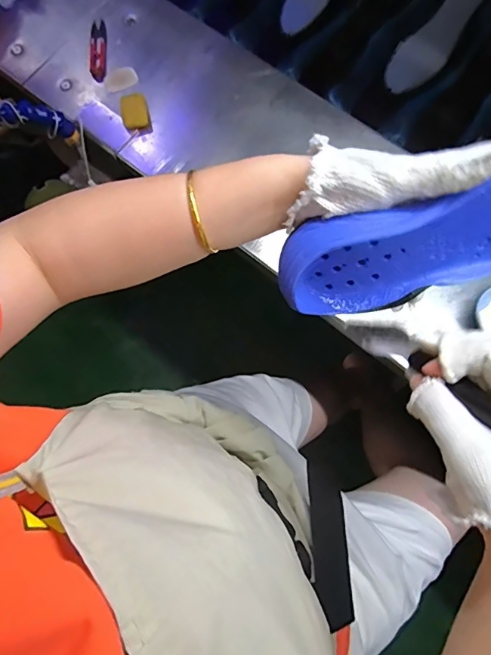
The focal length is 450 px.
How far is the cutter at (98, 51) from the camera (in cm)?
66.7
